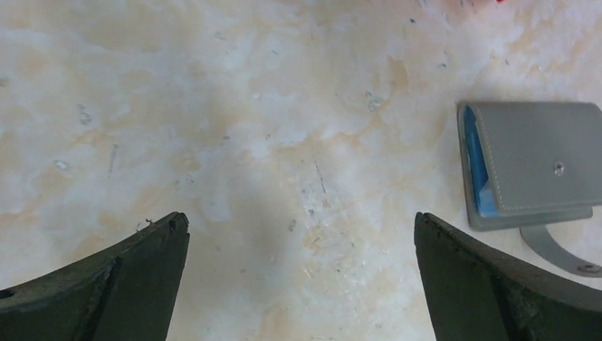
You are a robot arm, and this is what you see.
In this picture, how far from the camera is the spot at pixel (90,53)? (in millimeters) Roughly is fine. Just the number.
189

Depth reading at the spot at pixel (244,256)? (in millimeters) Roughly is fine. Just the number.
202

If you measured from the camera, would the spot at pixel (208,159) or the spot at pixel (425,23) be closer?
spot at pixel (208,159)

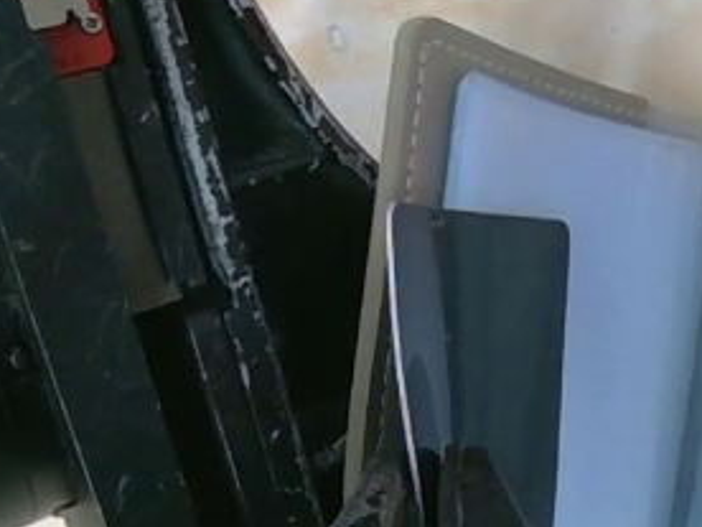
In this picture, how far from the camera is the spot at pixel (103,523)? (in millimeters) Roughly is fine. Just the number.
132

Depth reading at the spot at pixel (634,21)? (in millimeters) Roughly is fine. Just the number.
221

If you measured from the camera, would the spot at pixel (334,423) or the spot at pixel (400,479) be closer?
spot at pixel (400,479)

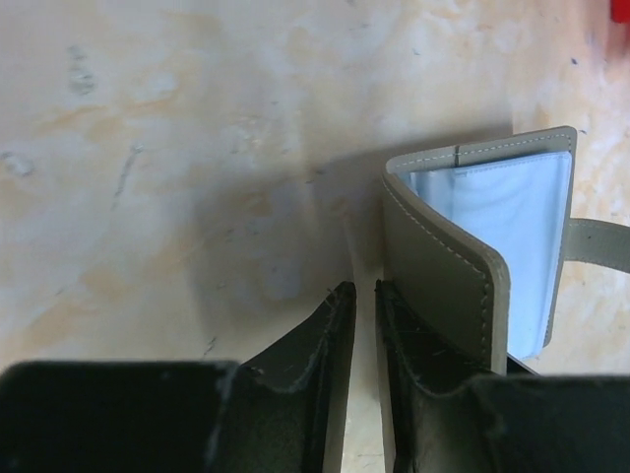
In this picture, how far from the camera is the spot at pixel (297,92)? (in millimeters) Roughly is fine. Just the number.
119

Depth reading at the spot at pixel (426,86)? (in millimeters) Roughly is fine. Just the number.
136

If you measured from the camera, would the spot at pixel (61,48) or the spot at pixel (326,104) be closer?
spot at pixel (61,48)

